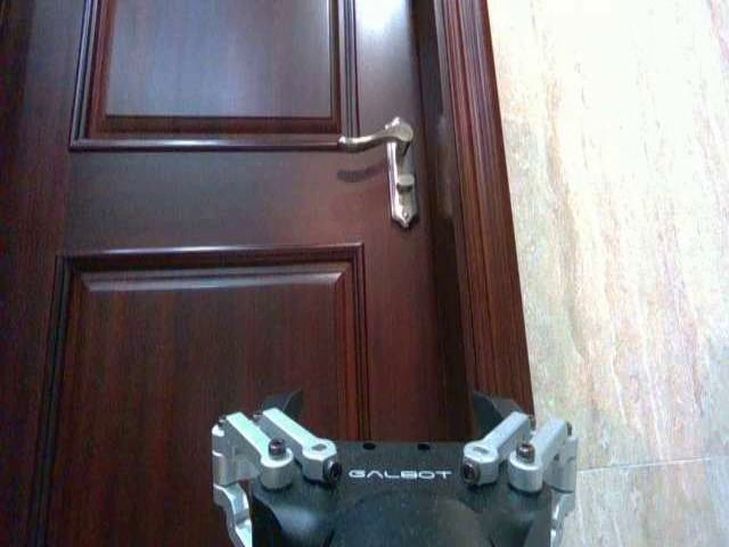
Depth check: which is nearer the camera, the spot at pixel 573,259 or the spot at pixel 676,35? the spot at pixel 573,259
How far is the dark wooden door at pixel 218,286 from me, looking through this camera (mm)? 541 millimetres
Which is at less depth: the spot at pixel 584,451 or the spot at pixel 694,72? the spot at pixel 584,451
What's the distance from my viewpoint to the spot at pixel 91,472 (mm)? 478 millimetres
What's the camera depth reading for the spot at pixel 560,287 (mm)? 495 millimetres
Quick one: depth of the spot at pixel 631,231 (mm)? 522 millimetres
